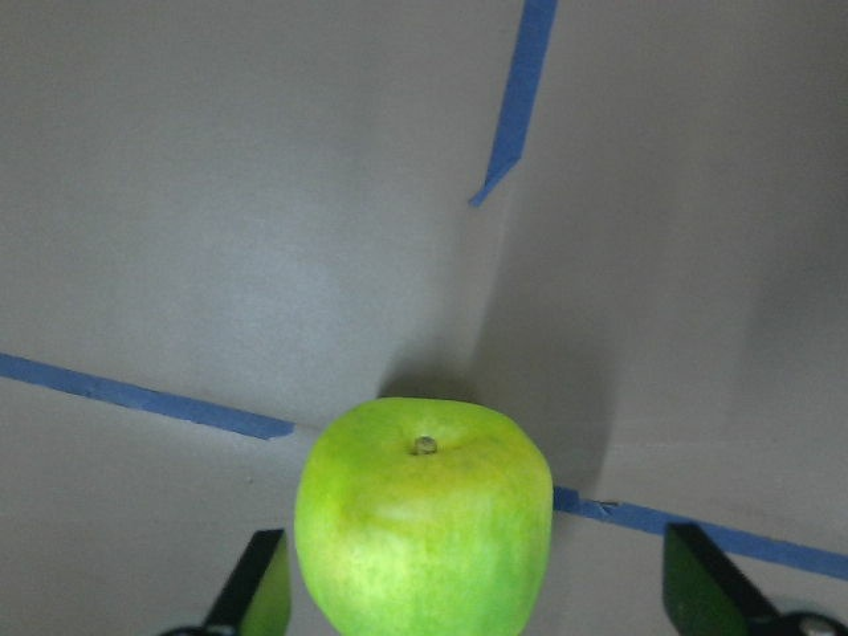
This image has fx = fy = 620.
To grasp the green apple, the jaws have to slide left.
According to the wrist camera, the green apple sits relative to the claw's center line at 0.2 inches up.
